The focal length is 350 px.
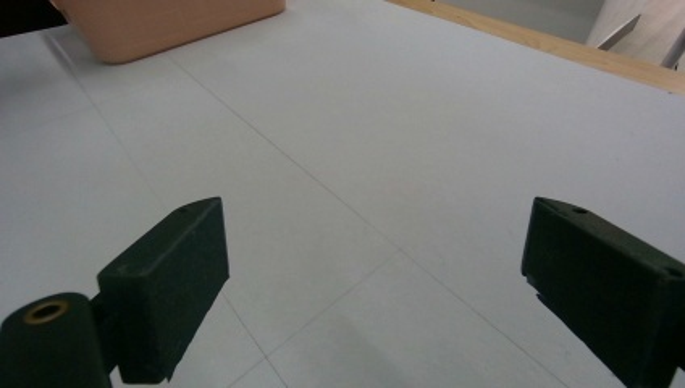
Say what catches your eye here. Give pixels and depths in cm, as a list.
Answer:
- bin (162, 25): 38.3 cm

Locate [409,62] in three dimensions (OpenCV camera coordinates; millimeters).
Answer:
(71, -137, 363)

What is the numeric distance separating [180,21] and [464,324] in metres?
0.42

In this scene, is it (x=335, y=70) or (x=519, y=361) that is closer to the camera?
(x=519, y=361)

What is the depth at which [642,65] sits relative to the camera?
0.38 meters

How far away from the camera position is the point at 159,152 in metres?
0.28

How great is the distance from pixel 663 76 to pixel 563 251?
42.7 cm

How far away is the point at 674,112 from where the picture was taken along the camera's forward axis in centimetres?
28.5

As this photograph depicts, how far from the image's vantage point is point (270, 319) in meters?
0.18

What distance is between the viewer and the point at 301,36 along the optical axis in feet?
1.37

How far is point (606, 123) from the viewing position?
0.911 ft

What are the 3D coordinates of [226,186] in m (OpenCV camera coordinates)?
(-0.080, -0.005, 0.246)

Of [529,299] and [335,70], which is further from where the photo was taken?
[335,70]

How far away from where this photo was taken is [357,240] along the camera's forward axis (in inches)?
8.27

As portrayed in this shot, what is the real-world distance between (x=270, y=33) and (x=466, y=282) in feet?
1.23

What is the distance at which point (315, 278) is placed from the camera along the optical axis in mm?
193

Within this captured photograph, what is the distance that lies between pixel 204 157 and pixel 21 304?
13.7 cm

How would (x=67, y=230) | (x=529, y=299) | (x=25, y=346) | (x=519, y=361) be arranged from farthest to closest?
(x=67, y=230) → (x=529, y=299) → (x=519, y=361) → (x=25, y=346)
